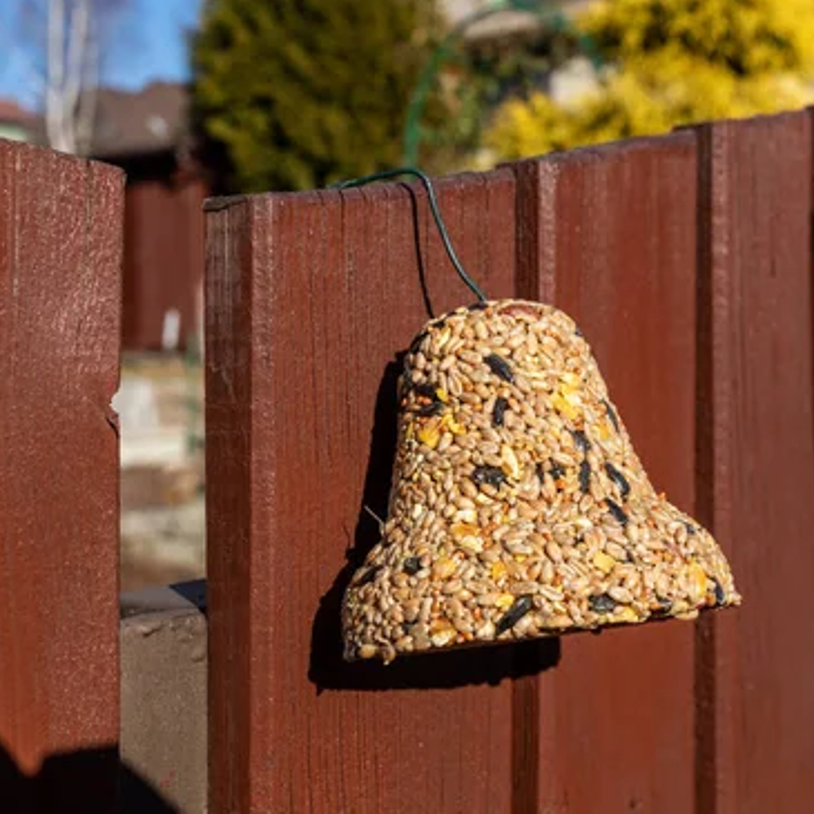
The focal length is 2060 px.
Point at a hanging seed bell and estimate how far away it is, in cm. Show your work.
Position in the image: (518, 498)
Endpoints: (447, 315), (572, 627)
Size in the image = √((572 − 447)² + (627 − 315)²) = 336 px
True size ≈ 11.7 cm
Distance = focal length × true size ÷ size in the image = 2060 × 11.7 ÷ 336 = 71.7 cm
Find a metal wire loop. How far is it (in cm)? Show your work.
Position in the image: (433, 215)
Endpoints: (380, 172), (485, 302)
Size in the image = √((485 − 380)² + (302 − 172)²) = 167 px
True size ≈ 6.3 cm
Distance = focal length × true size ÷ size in the image = 2060 × 6.3 ÷ 167 = 77.7 cm
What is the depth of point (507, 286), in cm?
81.3
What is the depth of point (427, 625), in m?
0.69
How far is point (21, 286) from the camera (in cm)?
68.9
